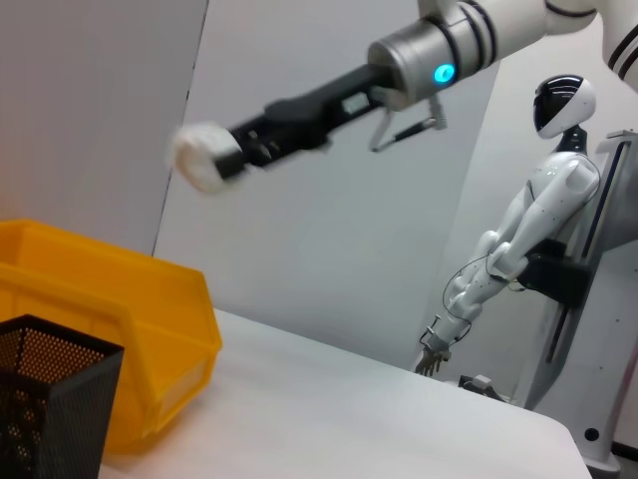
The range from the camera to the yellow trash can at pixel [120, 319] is 42.0 cm.
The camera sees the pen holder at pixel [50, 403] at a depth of 31.0 cm.
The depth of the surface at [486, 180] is 241.5 cm.
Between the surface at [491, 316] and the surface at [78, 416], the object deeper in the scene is the surface at [491, 316].
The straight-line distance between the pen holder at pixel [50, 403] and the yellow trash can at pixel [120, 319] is 11.3 cm.
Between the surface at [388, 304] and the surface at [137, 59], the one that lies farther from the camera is the surface at [388, 304].
